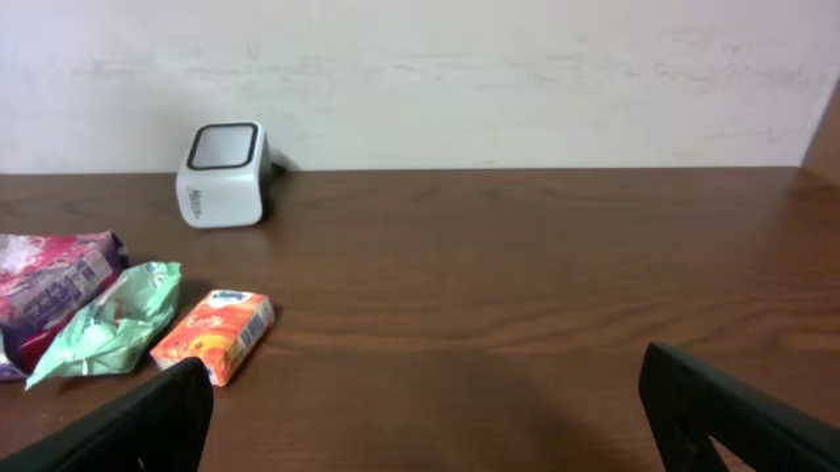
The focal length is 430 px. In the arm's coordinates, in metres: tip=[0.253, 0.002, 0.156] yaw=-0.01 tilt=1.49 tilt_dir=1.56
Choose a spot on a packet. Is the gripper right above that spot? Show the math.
Packet: at (97, 348)
Where the gripper would land: below the image
Error right in the image ≈ -0.214 m
Error up in the image ≈ 0.140 m
Image right, in the arm's axes = (cos(yaw), sin(yaw)) = (cos(-0.01), sin(-0.01)) = (1.000, -0.010)
Image up, in the arm's axes = (-sin(yaw), cos(yaw)) = (0.010, 1.000)
Move = error right × image right + error up × image up = -0.214 × (1.000, -0.010) + 0.140 × (0.010, 1.000) = (-0.213, 0.142) m
Target = tip + move = (0.253, 0.002) + (-0.213, 0.142) = (0.040, 0.144) m
Length of the move = √((-0.213)² + 0.142²) = 0.256 m
Lined up (within 0.02 m)? 0.256 ≥ 0.02, so no
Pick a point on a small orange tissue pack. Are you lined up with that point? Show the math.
Small orange tissue pack: at (214, 336)
Where the gripper would land: below the image
Error right in the image ≈ -0.144 m
Error up in the image ≈ 0.156 m
Image right, in the arm's axes = (cos(yaw), sin(yaw)) = (cos(-0.01), sin(-0.01)) = (1.000, -0.010)
Image up, in the arm's axes = (-sin(yaw), cos(yaw)) = (0.010, 1.000)
Move = error right × image right + error up × image up = -0.144 × (1.000, -0.010) + 0.156 × (0.010, 1.000) = (-0.142, 0.157) m
Target = tip + move = (0.253, 0.002) + (-0.142, 0.157) = (0.111, 0.159) m
Length of the move = √((-0.142)² + 0.157²) = 0.212 m
Lined up (within 0.02 m)? 0.212 ≥ 0.02, so no
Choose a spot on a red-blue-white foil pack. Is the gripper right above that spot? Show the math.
Red-blue-white foil pack: at (59, 269)
Where the gripper would land: below the image
Error right in the image ≈ -0.273 m
Error up in the image ≈ 0.197 m
Image right, in the arm's axes = (cos(yaw), sin(yaw)) = (cos(-0.01), sin(-0.01)) = (1.000, -0.010)
Image up, in the arm's axes = (-sin(yaw), cos(yaw)) = (0.010, 1.000)
Move = error right × image right + error up × image up = -0.273 × (1.000, -0.010) + 0.197 × (0.010, 1.000) = (-0.271, 0.200) m
Target = tip + move = (0.253, 0.002) + (-0.271, 0.200) = (-0.018, 0.202) m
Length of the move = √((-0.271)² + 0.200²) = 0.337 m
Lined up (within 0.02 m)? 0.337 ≥ 0.02, so no
